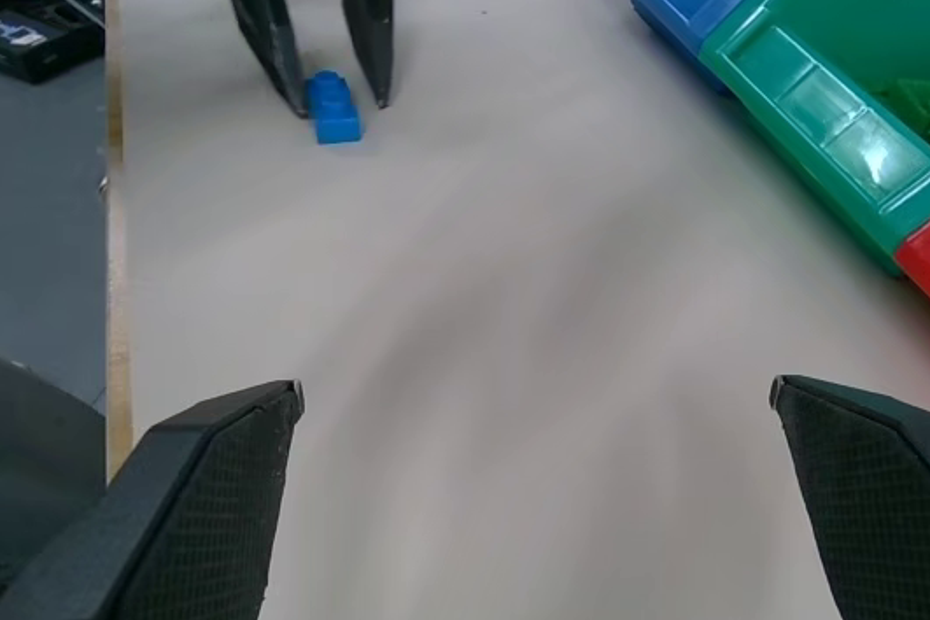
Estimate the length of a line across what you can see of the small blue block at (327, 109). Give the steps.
Physical size ≈ 1.6 cm
Edge pixels: (310, 114), (352, 102)
Apparent size = √((352 - 310)² + (114 - 102)²) = 44 px
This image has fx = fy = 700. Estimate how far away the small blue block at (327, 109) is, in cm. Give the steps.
Distance = focal length · physical size / apparent size = 700 · 1.6 / 44 = 25.5 cm
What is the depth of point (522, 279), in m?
0.218
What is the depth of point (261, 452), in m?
0.086
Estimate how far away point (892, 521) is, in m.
0.074
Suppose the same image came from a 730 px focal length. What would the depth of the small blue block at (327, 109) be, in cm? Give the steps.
Distance = focal length · physical size / apparent size = 730 · 1.6 / 44 = 26.5 cm
